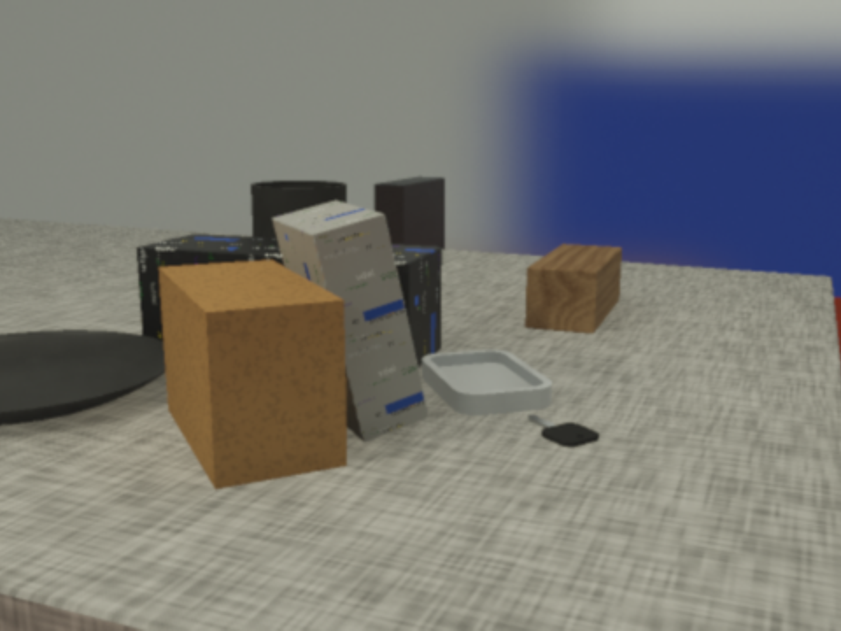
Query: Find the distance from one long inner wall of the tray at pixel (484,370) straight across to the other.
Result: 2.1 inches.
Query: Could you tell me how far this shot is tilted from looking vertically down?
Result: 77 deg.
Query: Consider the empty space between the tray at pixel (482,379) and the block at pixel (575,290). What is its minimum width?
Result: 4.7 inches.
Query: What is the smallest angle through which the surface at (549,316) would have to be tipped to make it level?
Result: 90 deg.
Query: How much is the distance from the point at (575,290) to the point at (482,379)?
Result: 6.6 inches.
